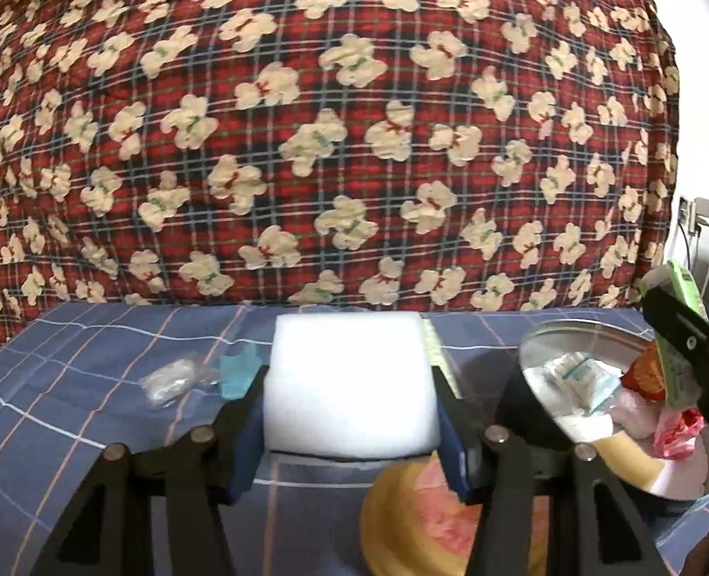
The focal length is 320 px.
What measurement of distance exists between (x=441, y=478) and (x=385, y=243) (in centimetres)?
31.8

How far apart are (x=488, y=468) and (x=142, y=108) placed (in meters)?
0.470

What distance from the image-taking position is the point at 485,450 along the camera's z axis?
71 mm

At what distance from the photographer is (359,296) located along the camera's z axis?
1.479 feet

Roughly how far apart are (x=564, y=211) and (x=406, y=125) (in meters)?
0.308

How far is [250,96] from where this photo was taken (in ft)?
1.009

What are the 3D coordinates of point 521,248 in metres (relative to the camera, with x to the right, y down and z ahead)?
(0.267, -0.065, 0.453)

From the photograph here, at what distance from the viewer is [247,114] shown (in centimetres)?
31.5

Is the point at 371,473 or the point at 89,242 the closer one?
the point at 371,473

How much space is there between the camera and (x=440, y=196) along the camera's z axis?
397 mm

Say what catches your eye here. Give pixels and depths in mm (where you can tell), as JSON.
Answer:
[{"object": "white foam block", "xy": [350, 384], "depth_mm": 100}, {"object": "metal tin", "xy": [553, 348], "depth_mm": 311}, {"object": "round yellow lid", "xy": [409, 529], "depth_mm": 111}, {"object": "blue checked tabletop", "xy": [48, 405]}, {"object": "clear plastic bag", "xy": [175, 381]}]

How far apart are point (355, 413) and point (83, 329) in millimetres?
445

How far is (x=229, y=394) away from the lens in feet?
0.846

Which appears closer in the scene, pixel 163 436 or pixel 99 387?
pixel 163 436

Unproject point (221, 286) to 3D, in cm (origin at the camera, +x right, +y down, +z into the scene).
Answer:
(-18.4, -0.3, 41.0)

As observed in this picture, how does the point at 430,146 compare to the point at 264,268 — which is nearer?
the point at 430,146

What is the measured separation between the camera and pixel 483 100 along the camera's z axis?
34.9cm

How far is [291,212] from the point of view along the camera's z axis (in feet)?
1.242
